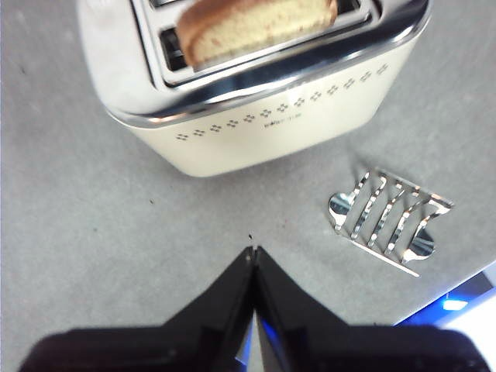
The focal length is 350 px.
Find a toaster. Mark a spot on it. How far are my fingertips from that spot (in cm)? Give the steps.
Where the fingertips would meet: pixel (253, 257), depth ≈ 13.3 cm
Toaster: pixel (256, 108), depth ≈ 25.0 cm
Ahead = object depth − fingertip depth = 25.0 − 13.3 = 11.7 cm
Right of the fingertips ≈ 0.2 cm
Down from the fingertips ≈ -8.3 cm
Total distance = √(ahead² + right² + down²) = √(11.7² + 0.2² + (-8.3)²) = 14.3 cm
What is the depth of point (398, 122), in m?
0.406
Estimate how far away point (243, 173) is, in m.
0.412
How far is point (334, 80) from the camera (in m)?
0.252
